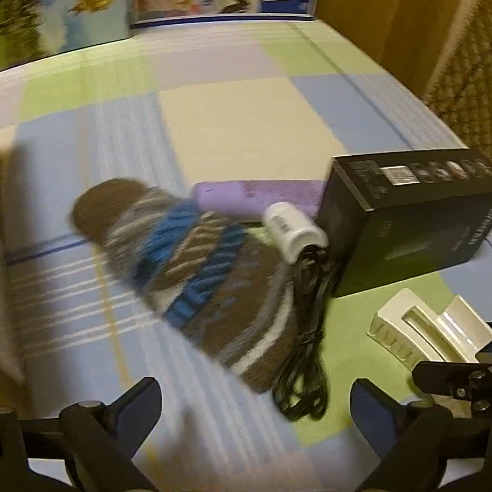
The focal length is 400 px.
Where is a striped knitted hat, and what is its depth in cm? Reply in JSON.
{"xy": [221, 286], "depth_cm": 20.5}
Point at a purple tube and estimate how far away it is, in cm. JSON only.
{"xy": [242, 201], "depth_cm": 26.3}
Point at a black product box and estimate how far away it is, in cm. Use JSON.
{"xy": [397, 216], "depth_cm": 20.3}
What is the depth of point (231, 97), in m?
0.37
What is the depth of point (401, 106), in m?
0.41
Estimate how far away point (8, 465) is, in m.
0.06
